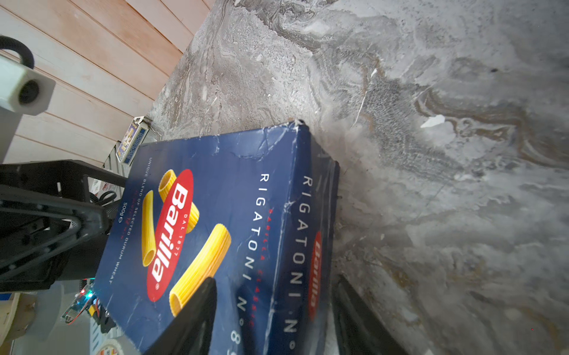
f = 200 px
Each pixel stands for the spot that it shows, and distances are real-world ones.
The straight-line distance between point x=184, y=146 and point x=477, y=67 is 211 mm.
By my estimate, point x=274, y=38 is 261 mm from the camera.
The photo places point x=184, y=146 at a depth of 164 mm.
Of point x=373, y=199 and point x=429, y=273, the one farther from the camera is point x=373, y=199.
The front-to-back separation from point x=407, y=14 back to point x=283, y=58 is 74 mm.
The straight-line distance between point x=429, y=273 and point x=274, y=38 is 278 mm.
